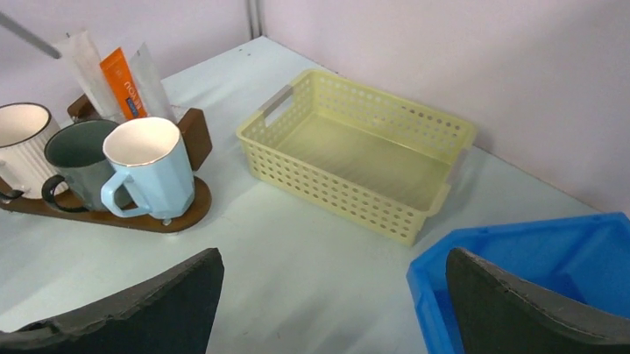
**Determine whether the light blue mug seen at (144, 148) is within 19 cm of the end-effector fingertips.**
nope

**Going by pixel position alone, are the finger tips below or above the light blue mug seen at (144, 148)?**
below

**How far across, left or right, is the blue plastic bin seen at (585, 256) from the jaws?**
30.6 cm to the right

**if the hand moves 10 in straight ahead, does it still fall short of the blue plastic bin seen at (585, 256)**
nope

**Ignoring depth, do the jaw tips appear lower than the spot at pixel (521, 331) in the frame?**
nope

